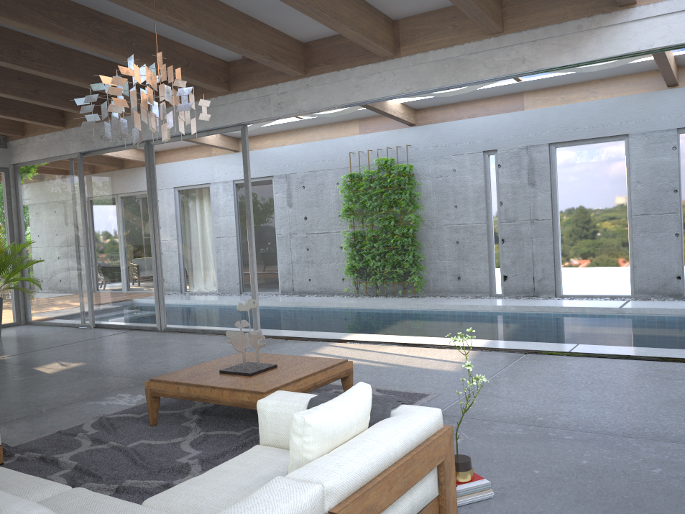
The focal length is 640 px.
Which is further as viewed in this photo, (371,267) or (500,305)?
(371,267)

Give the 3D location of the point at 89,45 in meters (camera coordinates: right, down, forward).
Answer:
(-2.51, -2.10, 6.33)

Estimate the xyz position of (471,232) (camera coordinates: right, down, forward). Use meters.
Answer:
(2.22, -0.42, 10.97)

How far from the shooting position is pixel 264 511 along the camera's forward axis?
1907 millimetres

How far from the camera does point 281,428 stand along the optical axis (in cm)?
314

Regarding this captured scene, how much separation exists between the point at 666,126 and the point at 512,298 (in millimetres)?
3468

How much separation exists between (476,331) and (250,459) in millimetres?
5512

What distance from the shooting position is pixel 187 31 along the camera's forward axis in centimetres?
599

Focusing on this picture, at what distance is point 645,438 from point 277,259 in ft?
33.2

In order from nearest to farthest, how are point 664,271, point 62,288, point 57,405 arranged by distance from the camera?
point 57,405 < point 664,271 < point 62,288

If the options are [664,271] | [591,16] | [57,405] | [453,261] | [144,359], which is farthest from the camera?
[453,261]

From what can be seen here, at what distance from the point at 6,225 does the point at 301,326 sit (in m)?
5.52

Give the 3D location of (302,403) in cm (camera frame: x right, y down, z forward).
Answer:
(-19, 72, 312)

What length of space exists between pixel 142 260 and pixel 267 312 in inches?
102

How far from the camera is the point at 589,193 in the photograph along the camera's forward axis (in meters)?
9.95

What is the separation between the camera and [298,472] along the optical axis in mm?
2226

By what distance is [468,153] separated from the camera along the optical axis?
10891 millimetres

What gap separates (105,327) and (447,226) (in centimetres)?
591

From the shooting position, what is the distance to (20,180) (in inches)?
424

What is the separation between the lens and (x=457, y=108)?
11.0 meters

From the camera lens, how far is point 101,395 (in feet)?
18.6

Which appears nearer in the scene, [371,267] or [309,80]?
[309,80]

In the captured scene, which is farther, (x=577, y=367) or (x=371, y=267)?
(x=371, y=267)
